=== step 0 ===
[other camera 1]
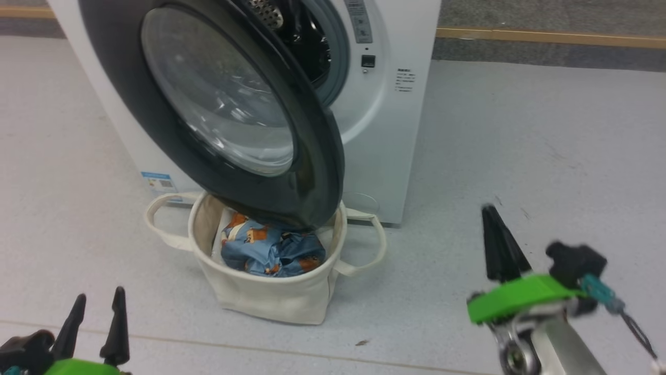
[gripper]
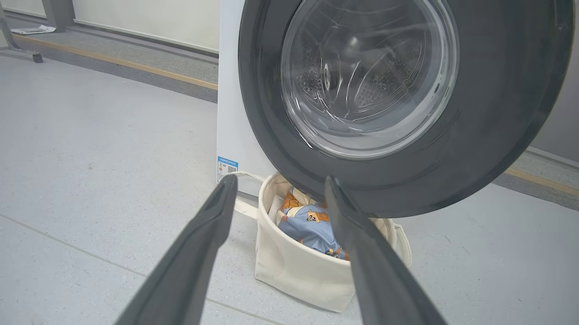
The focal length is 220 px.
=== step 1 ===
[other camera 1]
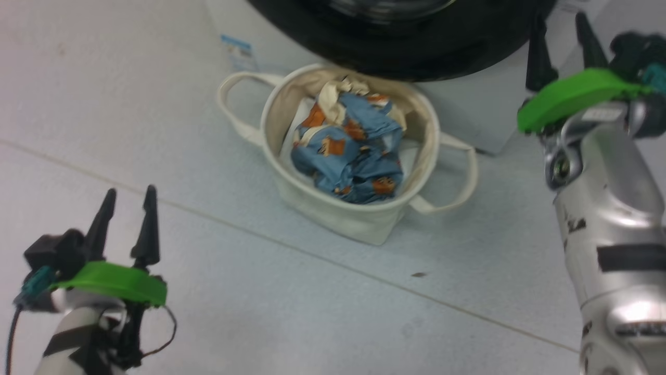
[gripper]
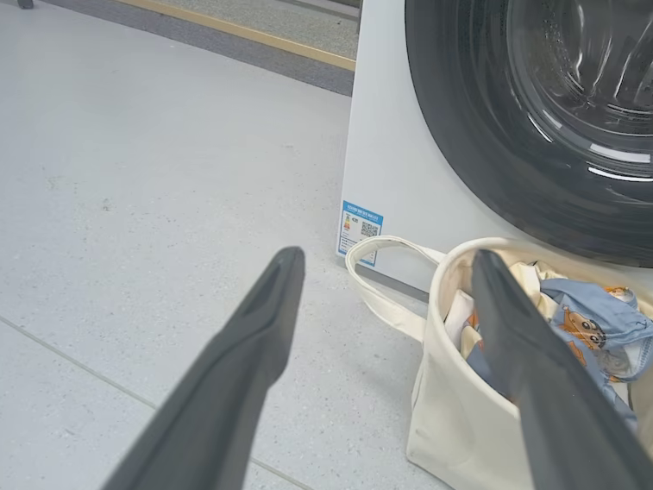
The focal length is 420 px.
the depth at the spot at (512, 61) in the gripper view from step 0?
331 millimeters
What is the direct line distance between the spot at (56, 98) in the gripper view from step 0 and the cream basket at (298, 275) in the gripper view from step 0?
1394 millimeters
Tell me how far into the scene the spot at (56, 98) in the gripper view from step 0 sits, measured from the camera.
1028 millimeters
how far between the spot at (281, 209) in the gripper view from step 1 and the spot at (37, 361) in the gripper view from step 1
436 millimeters
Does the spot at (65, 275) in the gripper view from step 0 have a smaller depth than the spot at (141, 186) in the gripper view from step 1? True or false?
true
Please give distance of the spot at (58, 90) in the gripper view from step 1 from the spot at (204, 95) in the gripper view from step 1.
351 millimeters
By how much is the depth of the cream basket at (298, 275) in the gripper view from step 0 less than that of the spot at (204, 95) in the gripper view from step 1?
724 millimeters
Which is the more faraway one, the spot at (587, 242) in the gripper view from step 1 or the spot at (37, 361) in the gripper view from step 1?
the spot at (37, 361) in the gripper view from step 1
